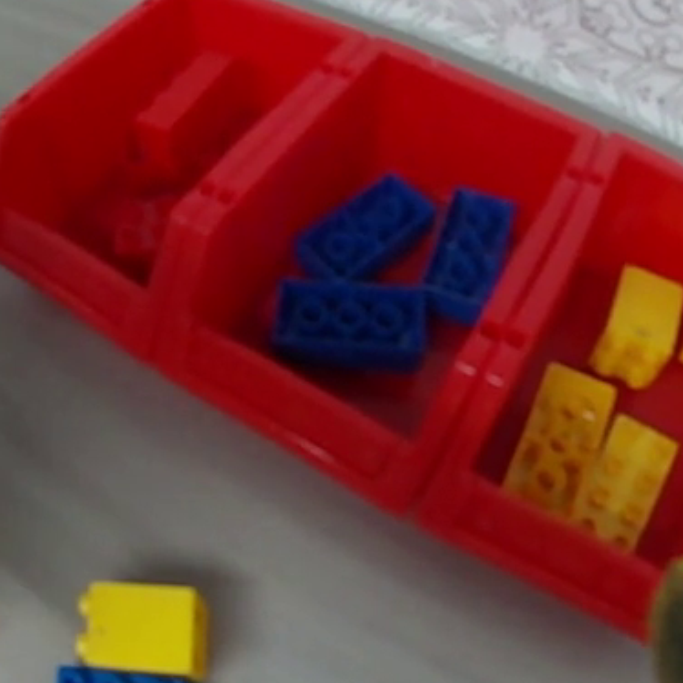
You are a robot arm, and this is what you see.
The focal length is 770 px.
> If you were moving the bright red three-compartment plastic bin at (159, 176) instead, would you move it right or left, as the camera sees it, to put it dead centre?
Right
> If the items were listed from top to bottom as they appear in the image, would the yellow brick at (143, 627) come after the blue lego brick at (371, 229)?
Yes
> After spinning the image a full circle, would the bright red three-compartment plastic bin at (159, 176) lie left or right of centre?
Left
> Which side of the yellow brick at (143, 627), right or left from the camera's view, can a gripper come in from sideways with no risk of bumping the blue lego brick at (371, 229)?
Left
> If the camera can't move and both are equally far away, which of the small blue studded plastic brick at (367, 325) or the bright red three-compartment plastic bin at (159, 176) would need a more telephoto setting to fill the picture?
The small blue studded plastic brick
